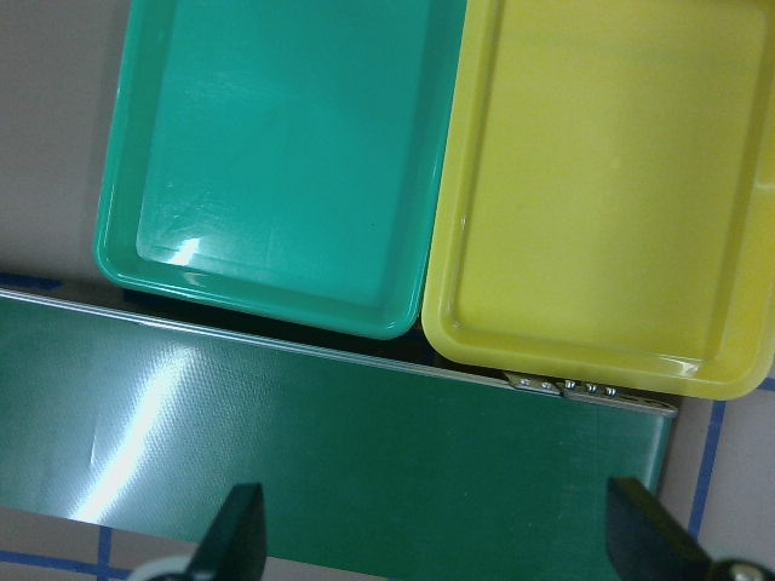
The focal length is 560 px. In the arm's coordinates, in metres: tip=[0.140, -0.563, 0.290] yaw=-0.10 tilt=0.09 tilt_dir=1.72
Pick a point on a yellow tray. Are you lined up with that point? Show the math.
Yellow tray: at (603, 248)
Where the gripper would land: (416, 367)
Offset right in the image ≈ 0.149 m
Offset up in the image ≈ 0.080 m
Image right, in the arm's axes = (cos(yaw), sin(yaw)) = (cos(-0.10), sin(-0.10)) = (0.995, -0.100)
Image up, in the arm's axes = (-sin(yaw), cos(yaw)) = (0.100, 0.995)
Move = offset right · image right + offset up · image up = 0.149 · (0.995, -0.100) + 0.080 · (0.100, 0.995) = (0.156, 0.065) m
Goal = tip + move = (0.140, -0.563) + (0.156, 0.065) = (0.296, -0.498) m
Distance to move = √(0.156² + 0.065²) = 0.169 m
Lined up (within 0.02 m)? 0.169 ≥ 0.02, so no
